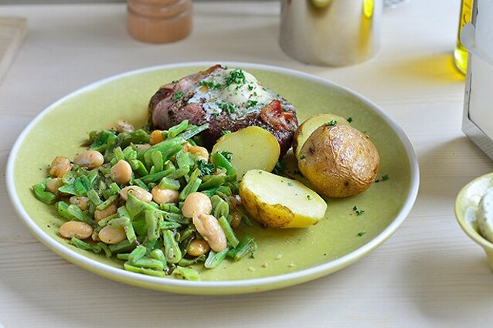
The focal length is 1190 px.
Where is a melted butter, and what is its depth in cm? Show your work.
Location: (231, 94)
Edge pixels: (194, 92), (274, 96)
Apparent size = √((274 - 194)² + (96 - 92)²) = 80 px
True size ≈ 5.7 cm
Depth = focal length · true size / apparent size = 1190 · 5.7 / 80 = 84.8 cm
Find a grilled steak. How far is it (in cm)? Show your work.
Location: (223, 105)
Edge pixels: (152, 97), (294, 114)
Apparent size = √((294 - 152)² + (114 - 97)²) = 143 px
True size ≈ 10.1 cm
Depth = focal length · true size / apparent size = 1190 · 10.1 / 143 = 84.0 cm
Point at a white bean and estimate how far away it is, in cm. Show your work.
Location: (211, 231)
Edge pixels: (199, 215), (223, 248)
Apparent size = √((223 - 199)² + (248 - 215)²) = 41 px
True size ≈ 2.5 cm
Depth = focal length · true size / apparent size = 1190 · 2.5 / 41 = 72.6 cm
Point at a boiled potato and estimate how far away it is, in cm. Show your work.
Location: (280, 201)
Edge pixels: (239, 187), (324, 215)
Apparent size = √((324 - 239)² + (215 - 187)²) = 89 px
True size ≈ 5.6 cm
Depth = focal length · true size / apparent size = 1190 · 5.6 / 89 = 74.9 cm
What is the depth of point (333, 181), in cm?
77.2
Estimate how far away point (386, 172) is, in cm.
81.0
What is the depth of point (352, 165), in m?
0.771
